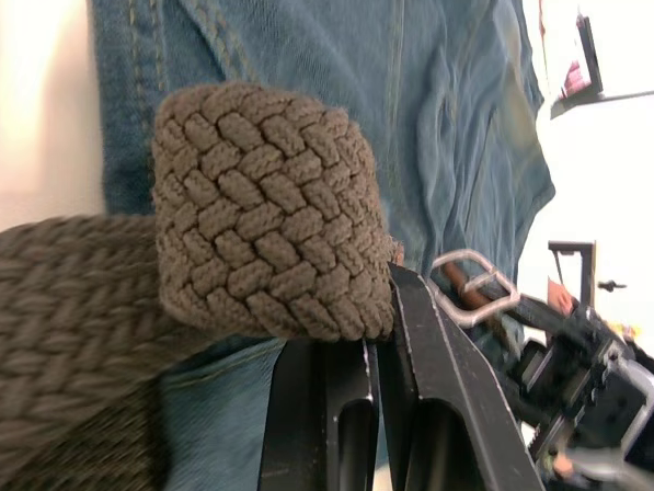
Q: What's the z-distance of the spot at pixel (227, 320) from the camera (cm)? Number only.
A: 6.0
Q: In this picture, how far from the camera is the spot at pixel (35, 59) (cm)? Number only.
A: 8.8
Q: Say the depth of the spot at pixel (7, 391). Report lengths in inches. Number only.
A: 2.5
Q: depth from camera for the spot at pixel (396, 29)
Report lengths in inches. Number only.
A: 8.7
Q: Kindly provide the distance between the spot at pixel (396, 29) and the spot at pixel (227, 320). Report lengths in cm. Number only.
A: 20.7
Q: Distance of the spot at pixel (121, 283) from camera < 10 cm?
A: yes
